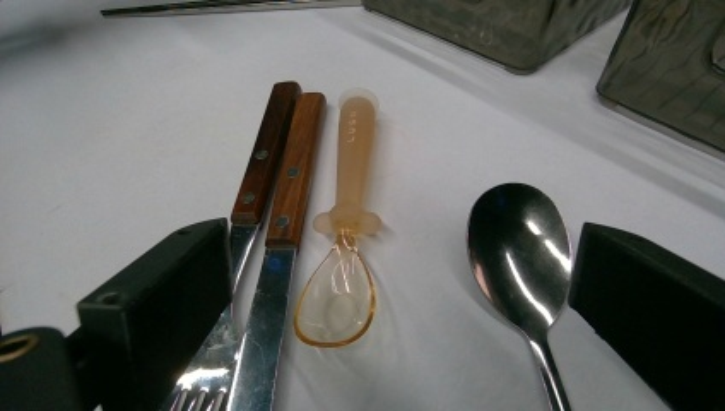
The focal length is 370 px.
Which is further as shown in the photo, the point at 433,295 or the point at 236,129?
the point at 236,129

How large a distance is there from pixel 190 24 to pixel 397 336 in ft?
1.009

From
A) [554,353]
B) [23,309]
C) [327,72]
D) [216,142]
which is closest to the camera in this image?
[554,353]

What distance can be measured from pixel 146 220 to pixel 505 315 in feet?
0.524

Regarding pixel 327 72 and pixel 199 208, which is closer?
pixel 199 208

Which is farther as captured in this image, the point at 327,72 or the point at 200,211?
the point at 327,72

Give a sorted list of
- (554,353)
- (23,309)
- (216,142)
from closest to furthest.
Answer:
1. (554,353)
2. (23,309)
3. (216,142)

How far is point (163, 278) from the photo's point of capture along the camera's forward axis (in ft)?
0.214

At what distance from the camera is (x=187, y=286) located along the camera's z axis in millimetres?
72

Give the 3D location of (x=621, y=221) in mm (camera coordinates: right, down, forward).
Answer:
(97, 6, 138)

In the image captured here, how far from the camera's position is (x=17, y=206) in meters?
0.194

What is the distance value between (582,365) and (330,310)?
79mm

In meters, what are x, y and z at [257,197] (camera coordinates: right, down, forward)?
(-0.045, -0.003, 0.159)

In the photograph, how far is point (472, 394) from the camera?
0.357 ft

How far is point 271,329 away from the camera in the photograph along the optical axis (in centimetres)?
12.6

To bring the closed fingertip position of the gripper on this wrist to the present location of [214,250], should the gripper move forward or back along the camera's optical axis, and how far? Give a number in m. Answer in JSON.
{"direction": "back", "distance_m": 0.032}

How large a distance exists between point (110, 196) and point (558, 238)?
20.5cm

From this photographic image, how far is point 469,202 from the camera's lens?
15.4cm

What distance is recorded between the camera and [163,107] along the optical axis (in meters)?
0.233

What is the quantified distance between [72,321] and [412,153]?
0.513 feet

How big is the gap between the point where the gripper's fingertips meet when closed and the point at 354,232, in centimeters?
3.5

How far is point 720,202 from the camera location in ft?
0.451

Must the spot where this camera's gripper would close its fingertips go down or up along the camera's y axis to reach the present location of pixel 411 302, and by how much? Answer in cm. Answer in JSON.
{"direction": "down", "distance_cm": 2.7}

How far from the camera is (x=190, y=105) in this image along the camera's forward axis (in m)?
0.231

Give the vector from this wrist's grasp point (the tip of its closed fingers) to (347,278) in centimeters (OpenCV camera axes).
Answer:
(-1.4, 2.0, 2.4)

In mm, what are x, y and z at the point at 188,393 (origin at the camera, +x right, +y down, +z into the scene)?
(-53, 58, 113)
